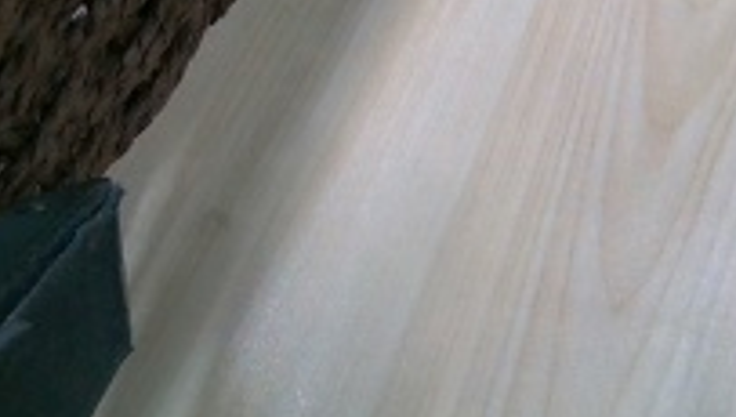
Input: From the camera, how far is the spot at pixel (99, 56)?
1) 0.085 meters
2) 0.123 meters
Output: 2)
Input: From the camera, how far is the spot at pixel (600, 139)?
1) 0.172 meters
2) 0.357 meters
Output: 1)
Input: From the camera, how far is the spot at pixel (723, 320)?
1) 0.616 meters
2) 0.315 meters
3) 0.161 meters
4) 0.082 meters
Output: 3)
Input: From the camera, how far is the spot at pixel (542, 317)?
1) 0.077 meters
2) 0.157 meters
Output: 2)
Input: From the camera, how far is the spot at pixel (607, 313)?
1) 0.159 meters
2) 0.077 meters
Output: 1)
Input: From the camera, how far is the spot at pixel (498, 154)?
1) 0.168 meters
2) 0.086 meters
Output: 1)
